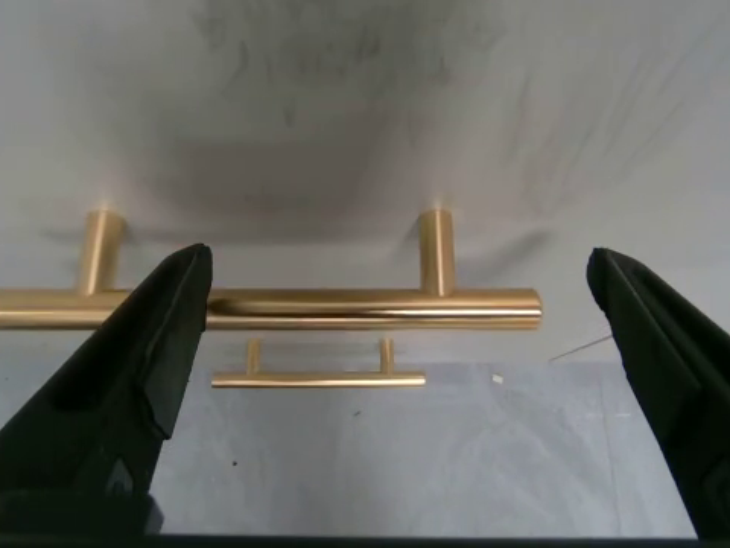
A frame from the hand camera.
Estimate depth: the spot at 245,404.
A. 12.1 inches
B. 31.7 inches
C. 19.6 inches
C
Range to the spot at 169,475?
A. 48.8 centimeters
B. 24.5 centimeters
A
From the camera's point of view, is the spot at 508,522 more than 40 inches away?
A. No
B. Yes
A
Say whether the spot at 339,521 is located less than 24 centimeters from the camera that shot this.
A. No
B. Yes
A
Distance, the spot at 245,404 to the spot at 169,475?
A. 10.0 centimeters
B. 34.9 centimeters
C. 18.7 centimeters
A
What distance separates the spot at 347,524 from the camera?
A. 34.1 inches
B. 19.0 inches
B
